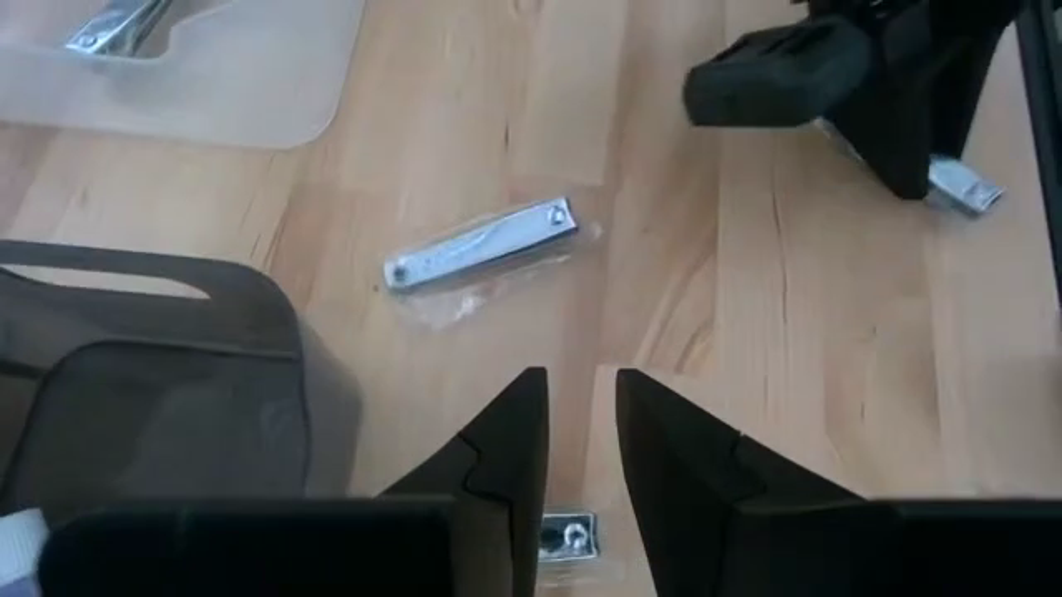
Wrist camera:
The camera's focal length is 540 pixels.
Query: Planning a pinch grasp: is the wrapped silvery nail clipper narrower than the 1.6 centimeters finger gap? Yes or no?
Result: No.
Query: What length does the wrapped silvery nail clipper have? I need it in centimeters.
Result: 8.0
